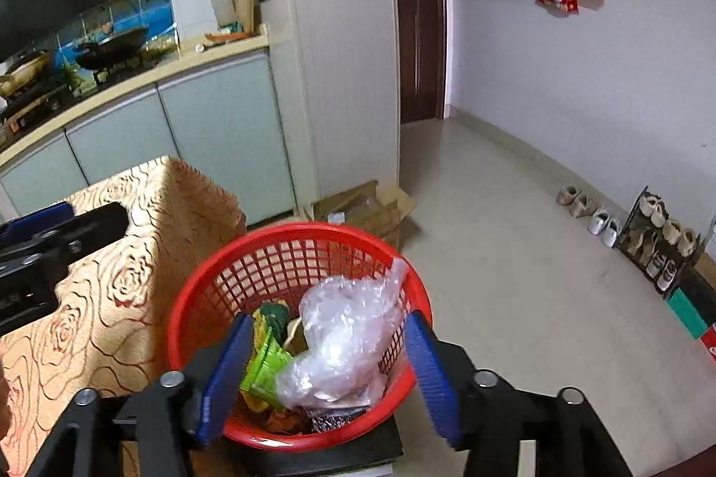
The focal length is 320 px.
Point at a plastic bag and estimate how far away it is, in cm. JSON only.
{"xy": [350, 319], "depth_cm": 22.3}
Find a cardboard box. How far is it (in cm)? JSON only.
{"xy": [373, 208], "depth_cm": 101.0}
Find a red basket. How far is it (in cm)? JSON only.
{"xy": [271, 263], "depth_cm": 31.3}
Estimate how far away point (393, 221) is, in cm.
100.2
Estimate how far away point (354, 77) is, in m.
0.80
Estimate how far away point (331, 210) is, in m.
1.06
